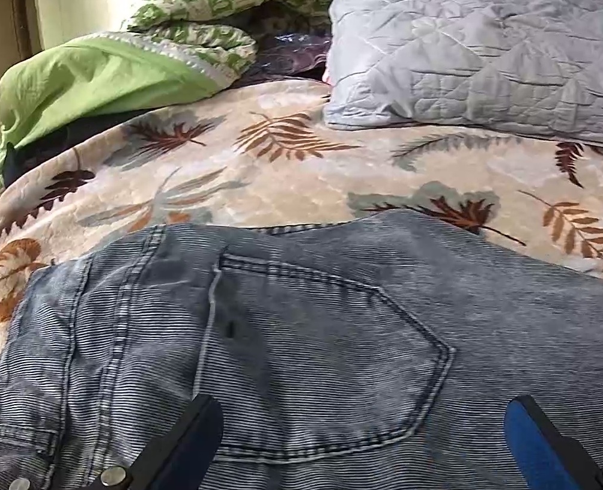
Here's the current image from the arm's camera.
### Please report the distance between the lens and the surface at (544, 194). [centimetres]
34 centimetres

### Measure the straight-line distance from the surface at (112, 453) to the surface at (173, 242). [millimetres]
124 millimetres

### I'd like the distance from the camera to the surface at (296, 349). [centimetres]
17 centimetres

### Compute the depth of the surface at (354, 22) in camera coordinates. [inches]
18 inches

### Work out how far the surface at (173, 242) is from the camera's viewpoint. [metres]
0.21 metres

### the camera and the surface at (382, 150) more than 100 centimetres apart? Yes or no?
No

